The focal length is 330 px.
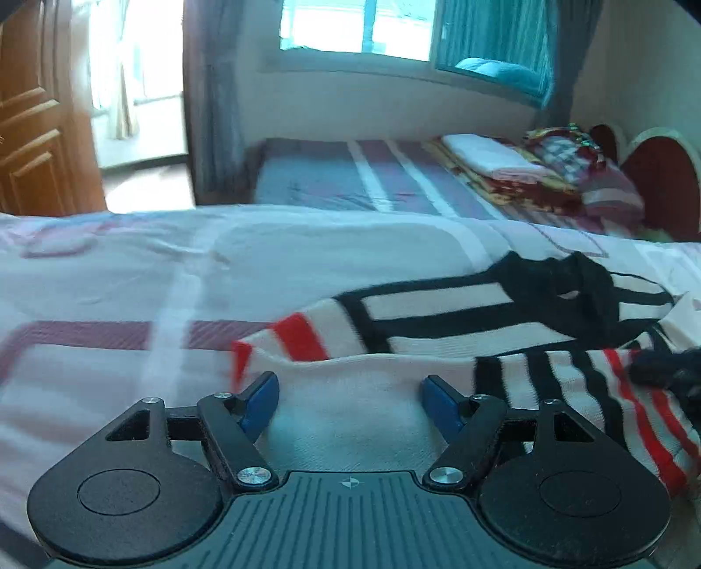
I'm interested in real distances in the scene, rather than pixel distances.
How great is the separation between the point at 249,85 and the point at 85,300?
1485mm

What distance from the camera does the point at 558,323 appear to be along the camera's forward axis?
199mm

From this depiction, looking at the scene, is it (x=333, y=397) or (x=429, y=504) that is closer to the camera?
(x=429, y=504)

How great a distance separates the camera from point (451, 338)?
7.17 inches

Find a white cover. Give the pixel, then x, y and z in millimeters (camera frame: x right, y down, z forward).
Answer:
[132, 280], at (-151, -15, 188)

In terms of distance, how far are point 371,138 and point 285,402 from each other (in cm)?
162.7

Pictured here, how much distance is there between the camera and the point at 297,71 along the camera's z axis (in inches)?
48.55

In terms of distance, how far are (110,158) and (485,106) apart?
313.7cm

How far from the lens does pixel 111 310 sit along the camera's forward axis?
16.7cm

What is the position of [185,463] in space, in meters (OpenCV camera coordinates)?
(-0.038, 0.036, 0.060)

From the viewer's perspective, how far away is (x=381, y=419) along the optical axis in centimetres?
13.8

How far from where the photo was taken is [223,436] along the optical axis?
75 mm

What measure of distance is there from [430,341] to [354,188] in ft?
3.04

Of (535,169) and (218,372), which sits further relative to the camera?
(535,169)

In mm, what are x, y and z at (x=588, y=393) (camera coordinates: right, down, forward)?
(139, 54, 150)

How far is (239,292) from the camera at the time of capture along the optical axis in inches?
7.57

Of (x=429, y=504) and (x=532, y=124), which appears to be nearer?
(x=429, y=504)

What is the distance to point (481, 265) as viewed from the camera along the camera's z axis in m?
0.24
